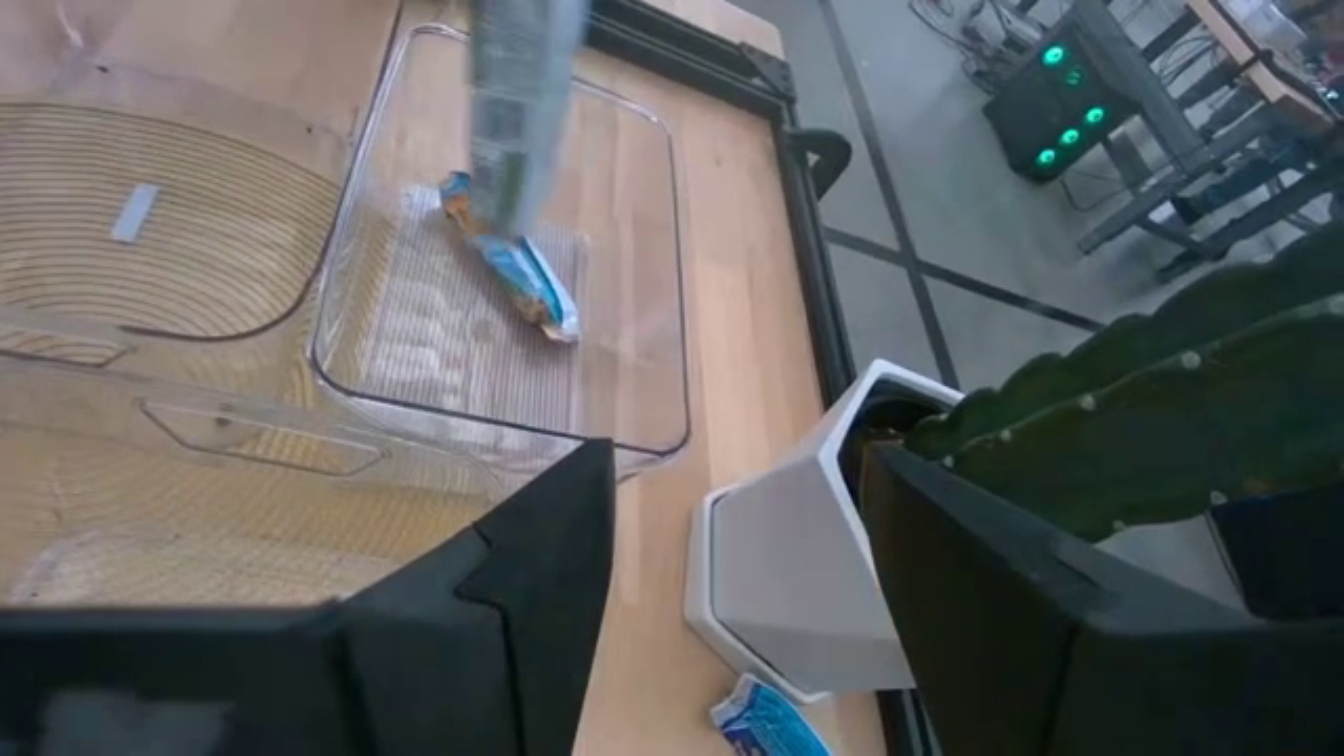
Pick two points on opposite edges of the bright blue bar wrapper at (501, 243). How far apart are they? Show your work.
Actual size ≈ 12.9 cm
Opposite edges: (450, 174), (573, 340)
Apparent size = sqrt((573 - 450)^2 + (340 - 174)^2) = 207 px
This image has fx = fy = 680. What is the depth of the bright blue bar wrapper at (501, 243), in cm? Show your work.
Distance = focal length * actual size / apparent size = 680 * 12.9 / 207 = 42.4 cm
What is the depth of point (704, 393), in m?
0.45
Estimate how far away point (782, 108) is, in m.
0.66
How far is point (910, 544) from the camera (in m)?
0.09
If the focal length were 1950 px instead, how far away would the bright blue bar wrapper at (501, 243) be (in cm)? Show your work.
Distance = focal length * actual size / apparent size = 1950 * 12.9 / 207 = 121.5 cm
